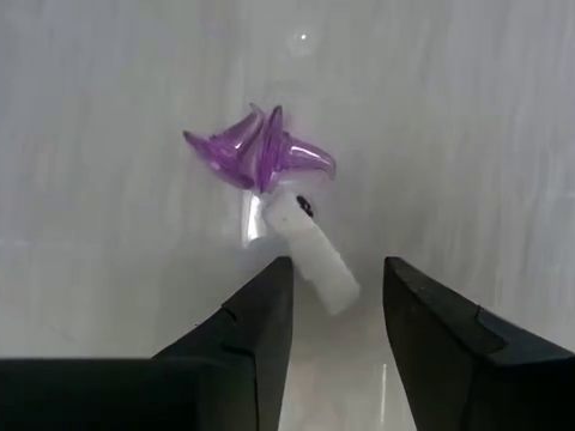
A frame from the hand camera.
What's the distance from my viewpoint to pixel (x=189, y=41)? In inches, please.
about 4.5 in

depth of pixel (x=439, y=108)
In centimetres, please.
about 10.7 cm

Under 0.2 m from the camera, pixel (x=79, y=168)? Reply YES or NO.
YES

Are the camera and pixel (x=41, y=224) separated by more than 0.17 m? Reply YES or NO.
NO

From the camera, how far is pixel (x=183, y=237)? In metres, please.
about 0.114 m

